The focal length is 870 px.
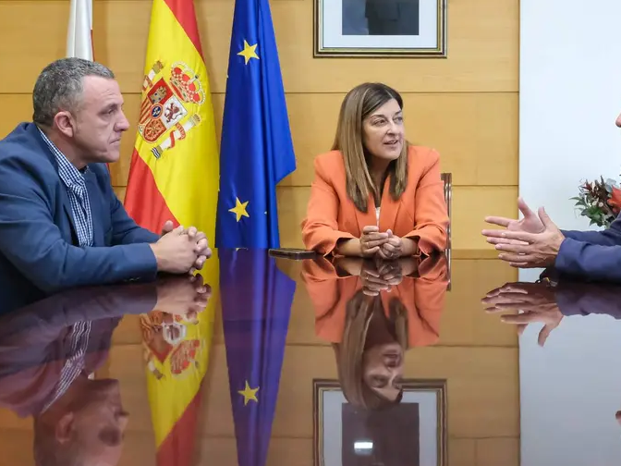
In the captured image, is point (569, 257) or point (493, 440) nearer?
point (493, 440)

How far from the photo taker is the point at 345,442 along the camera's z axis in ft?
2.45

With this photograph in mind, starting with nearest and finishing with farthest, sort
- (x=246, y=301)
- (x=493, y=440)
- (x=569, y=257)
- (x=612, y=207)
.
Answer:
(x=493, y=440) → (x=246, y=301) → (x=569, y=257) → (x=612, y=207)

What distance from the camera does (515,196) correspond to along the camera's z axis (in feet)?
14.7

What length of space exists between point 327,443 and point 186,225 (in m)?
3.62

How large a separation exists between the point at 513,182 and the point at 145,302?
3.11 meters

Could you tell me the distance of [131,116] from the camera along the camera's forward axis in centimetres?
457

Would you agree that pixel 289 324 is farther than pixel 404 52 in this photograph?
No

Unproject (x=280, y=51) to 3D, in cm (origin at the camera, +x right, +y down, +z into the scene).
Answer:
(-15, -93, 448)

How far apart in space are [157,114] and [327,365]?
344 centimetres

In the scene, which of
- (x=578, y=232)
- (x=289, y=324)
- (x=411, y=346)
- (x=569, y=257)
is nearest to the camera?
(x=411, y=346)

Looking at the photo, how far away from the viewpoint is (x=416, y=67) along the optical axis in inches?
174

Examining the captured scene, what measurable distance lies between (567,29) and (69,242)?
304 cm

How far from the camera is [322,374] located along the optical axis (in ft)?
3.33

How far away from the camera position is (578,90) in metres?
4.36

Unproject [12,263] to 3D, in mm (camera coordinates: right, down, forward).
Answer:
(-694, 70, 2092)

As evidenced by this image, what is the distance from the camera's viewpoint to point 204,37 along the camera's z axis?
14.8 ft

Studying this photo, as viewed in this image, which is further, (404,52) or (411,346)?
(404,52)

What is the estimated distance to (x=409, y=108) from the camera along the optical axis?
445cm

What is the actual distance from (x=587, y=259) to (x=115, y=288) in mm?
1070

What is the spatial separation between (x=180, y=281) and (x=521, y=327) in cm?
95

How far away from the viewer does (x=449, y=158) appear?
14.7 ft

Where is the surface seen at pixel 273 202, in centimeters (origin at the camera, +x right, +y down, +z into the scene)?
(-18, -15, 429)
